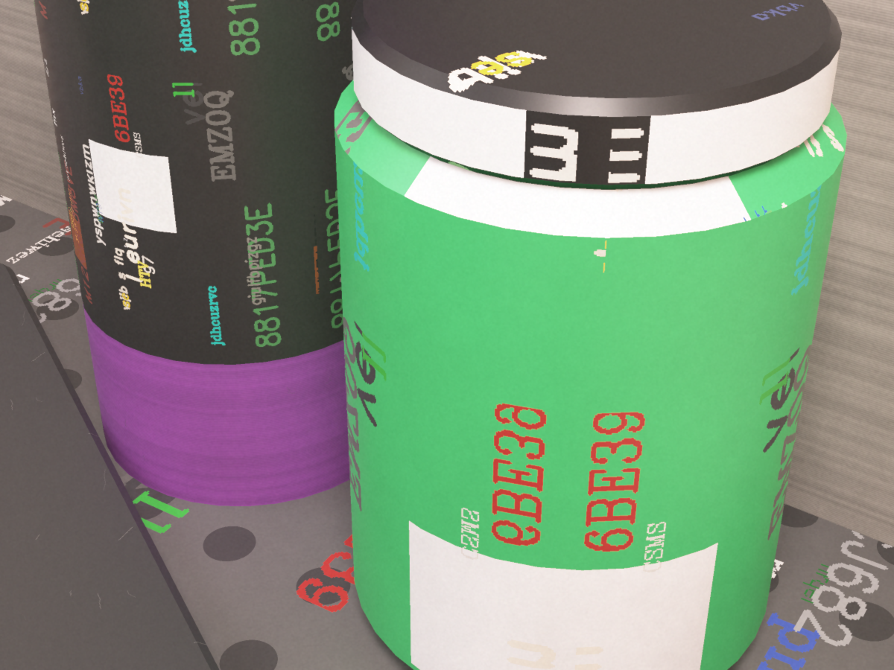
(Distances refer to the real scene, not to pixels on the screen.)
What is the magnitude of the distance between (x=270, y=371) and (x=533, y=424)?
0.311ft

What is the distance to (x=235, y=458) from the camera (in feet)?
1.062

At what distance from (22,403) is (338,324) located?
86 mm

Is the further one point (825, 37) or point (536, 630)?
point (536, 630)

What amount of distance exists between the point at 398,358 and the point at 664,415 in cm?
4.6

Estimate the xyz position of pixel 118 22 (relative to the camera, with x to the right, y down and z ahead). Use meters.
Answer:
(-0.062, -0.059, 0.270)

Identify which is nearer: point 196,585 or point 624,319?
point 624,319

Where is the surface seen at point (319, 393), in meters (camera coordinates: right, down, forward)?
(-0.029, 0.013, 0.321)

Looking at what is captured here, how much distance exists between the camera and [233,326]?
11.97 inches

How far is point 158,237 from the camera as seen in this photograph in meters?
0.294

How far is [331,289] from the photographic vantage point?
0.308m

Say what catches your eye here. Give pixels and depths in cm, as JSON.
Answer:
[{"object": "jar", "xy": [579, 319], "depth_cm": 22.1}]

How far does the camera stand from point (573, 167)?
211 millimetres

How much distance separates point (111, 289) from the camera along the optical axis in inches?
12.17

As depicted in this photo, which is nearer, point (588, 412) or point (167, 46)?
point (588, 412)

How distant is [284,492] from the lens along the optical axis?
331 mm

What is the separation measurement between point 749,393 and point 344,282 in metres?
0.074

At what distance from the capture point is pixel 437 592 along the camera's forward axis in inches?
10.40
